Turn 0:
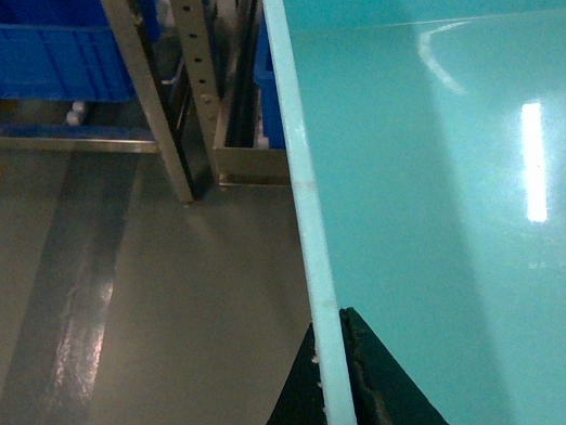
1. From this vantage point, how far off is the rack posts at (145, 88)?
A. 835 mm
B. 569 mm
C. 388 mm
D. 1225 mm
A.
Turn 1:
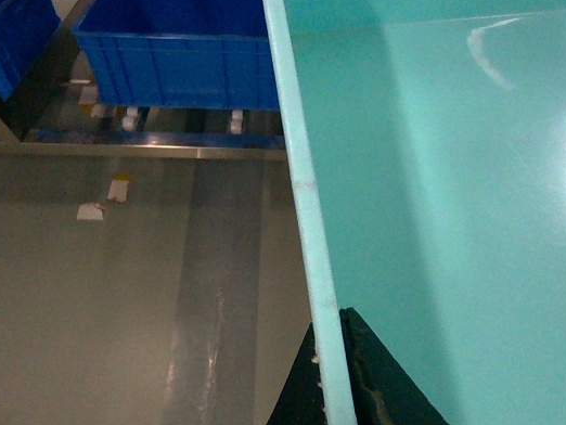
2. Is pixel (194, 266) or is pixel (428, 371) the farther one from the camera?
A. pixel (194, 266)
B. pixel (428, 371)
A.
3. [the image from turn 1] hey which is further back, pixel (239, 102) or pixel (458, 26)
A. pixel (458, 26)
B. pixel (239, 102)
B.
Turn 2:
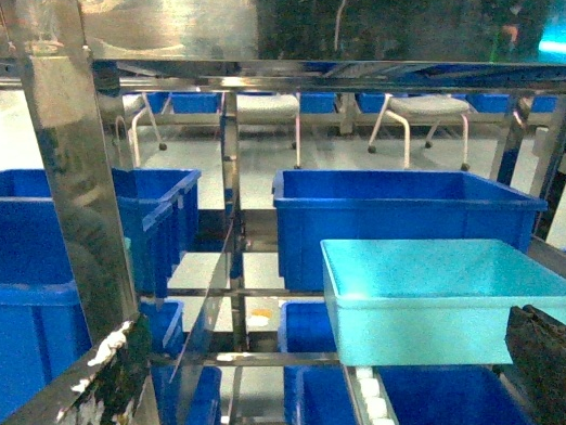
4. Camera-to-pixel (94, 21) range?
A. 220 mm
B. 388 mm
A.
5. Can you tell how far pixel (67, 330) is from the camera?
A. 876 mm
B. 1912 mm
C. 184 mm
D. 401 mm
D.
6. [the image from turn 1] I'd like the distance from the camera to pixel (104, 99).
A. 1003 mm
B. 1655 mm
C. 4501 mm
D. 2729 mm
A.
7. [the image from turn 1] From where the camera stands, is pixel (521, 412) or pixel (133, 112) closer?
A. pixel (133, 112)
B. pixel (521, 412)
B.
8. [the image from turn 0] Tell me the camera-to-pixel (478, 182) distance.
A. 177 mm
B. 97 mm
A.
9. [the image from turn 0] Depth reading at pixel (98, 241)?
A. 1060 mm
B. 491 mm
A.
